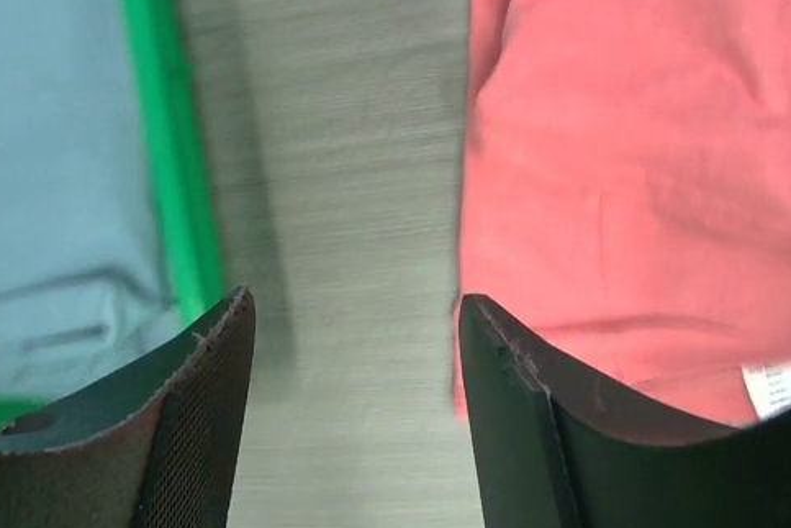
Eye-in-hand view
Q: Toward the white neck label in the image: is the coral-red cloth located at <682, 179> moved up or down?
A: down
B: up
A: A
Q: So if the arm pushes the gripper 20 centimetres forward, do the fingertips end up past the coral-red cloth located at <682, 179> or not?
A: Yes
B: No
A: A
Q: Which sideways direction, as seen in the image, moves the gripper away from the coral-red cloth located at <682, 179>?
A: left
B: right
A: A
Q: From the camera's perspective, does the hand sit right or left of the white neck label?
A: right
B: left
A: B
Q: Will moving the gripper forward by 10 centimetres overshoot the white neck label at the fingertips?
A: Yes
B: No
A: A
